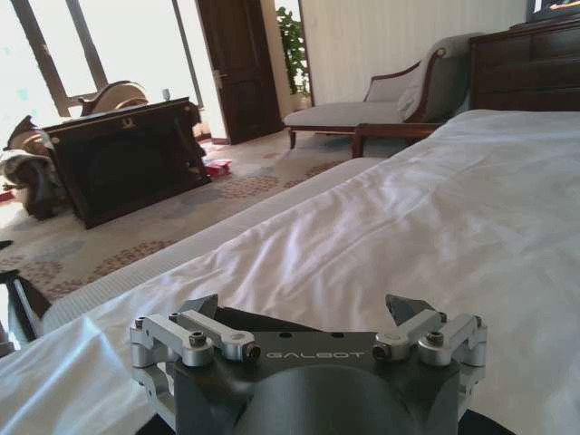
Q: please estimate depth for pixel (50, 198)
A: Looks like 3208 mm.
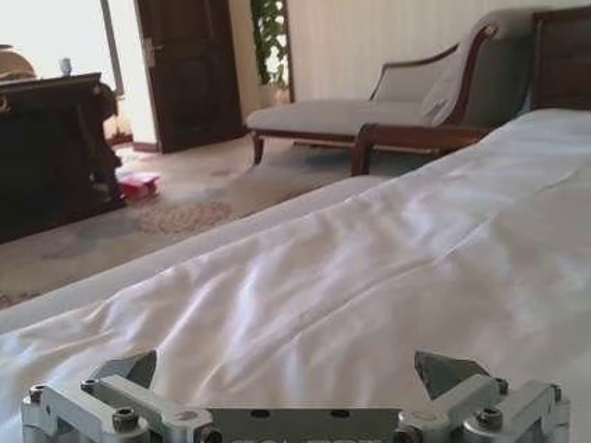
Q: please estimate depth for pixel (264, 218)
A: Looks like 1415 mm.
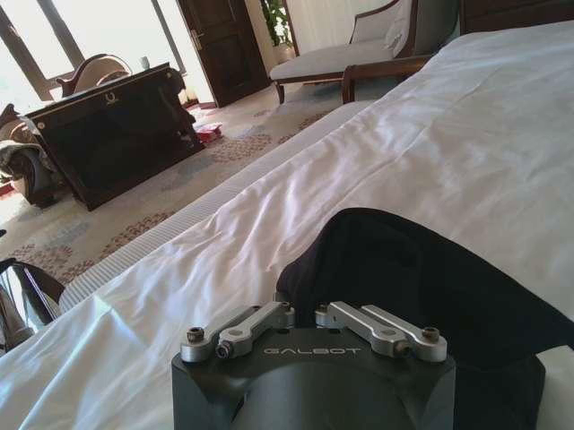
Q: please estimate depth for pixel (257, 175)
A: Looks like 1239 mm.
